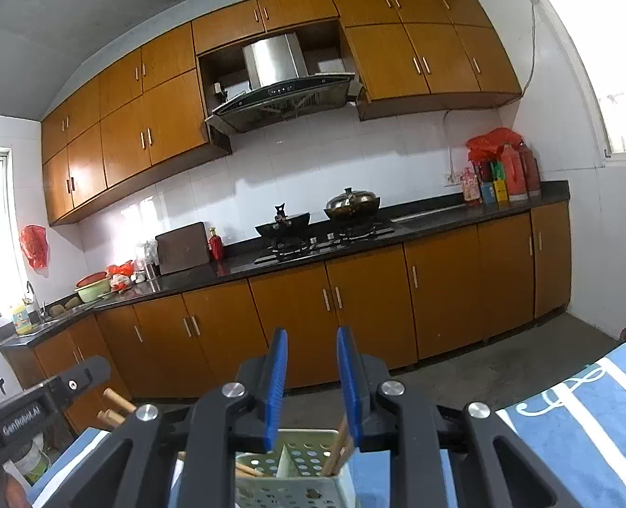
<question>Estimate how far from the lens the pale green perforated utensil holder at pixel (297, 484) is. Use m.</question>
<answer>About 0.18 meters</answer>
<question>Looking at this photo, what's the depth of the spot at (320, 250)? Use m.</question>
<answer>About 1.33 meters</answer>
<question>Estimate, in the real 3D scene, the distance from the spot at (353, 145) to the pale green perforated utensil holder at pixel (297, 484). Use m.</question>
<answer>About 1.82 meters</answer>
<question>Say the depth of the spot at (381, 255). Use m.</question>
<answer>About 1.29 meters</answer>
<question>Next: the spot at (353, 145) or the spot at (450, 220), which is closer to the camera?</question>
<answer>The spot at (450, 220)</answer>
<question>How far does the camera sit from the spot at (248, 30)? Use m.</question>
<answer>About 1.30 meters</answer>
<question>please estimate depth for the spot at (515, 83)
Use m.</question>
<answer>About 1.26 meters</answer>
